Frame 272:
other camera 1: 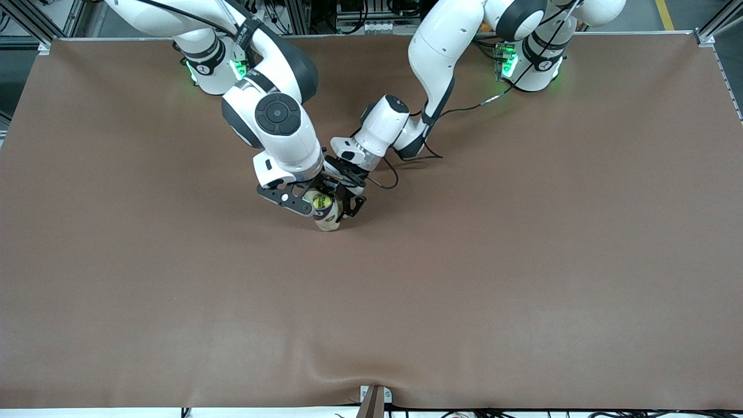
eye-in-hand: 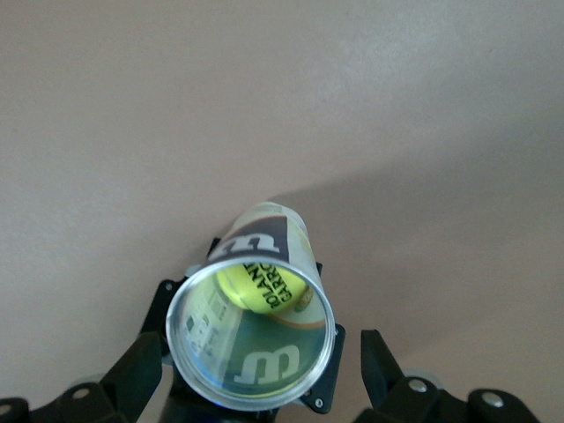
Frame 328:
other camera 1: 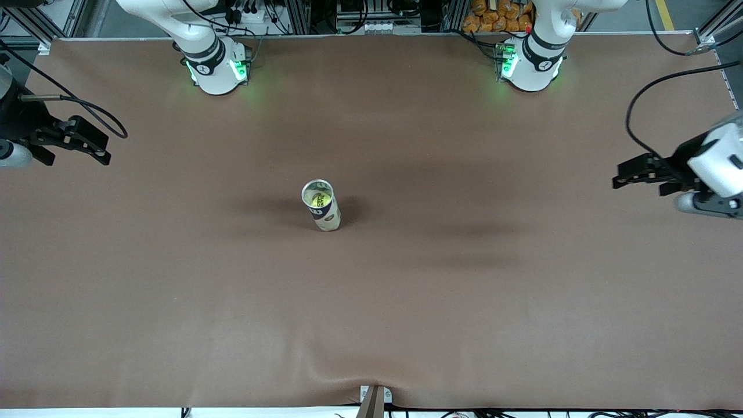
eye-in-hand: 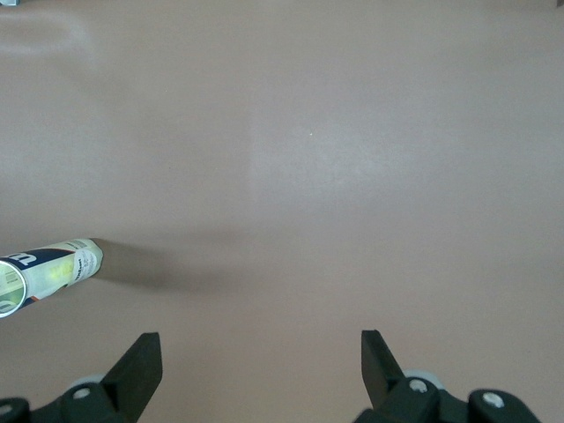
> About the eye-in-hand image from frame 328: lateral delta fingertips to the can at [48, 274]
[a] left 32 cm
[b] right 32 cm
[a] left 32 cm
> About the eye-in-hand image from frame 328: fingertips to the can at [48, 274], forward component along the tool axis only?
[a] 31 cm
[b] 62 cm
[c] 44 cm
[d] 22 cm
[a] 31 cm
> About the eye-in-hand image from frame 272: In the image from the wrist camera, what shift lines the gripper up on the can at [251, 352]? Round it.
Left 1 cm, down 2 cm
